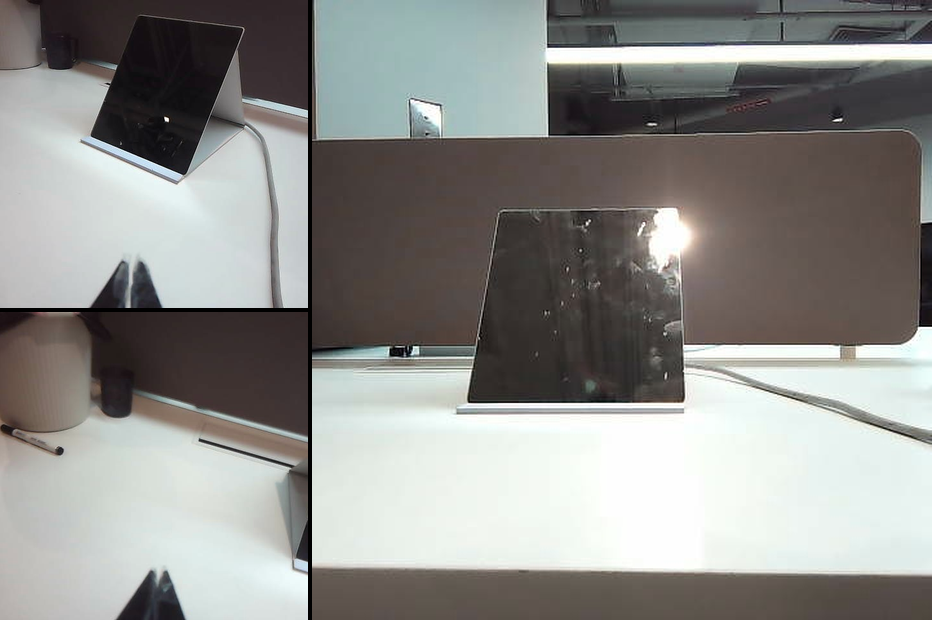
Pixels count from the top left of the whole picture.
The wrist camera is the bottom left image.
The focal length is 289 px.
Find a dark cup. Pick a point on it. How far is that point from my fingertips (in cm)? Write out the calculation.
Where the fingertips would meet: pixel (161, 580), depth ≈ 21.8 cm
Dark cup: pixel (116, 391), depth ≈ 68.4 cm
Ahead = object depth − fingertip depth = 68.4 − 21.8 = 46.6 cm
Right of the fingertips ≈ -14.6 cm
Down from the fingertips ≈ -26.2 cm
Total distance = √(ahead² + right² + down²) = √(46.6² + (-14.6)² + (-26.2)²) = 55.4 cm
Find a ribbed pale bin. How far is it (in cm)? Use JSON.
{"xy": [38, 376], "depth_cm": 53.1}
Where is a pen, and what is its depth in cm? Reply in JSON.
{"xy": [31, 439], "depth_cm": 57.8}
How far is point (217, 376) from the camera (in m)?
0.73
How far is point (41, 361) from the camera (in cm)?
51.4
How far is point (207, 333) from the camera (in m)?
0.67
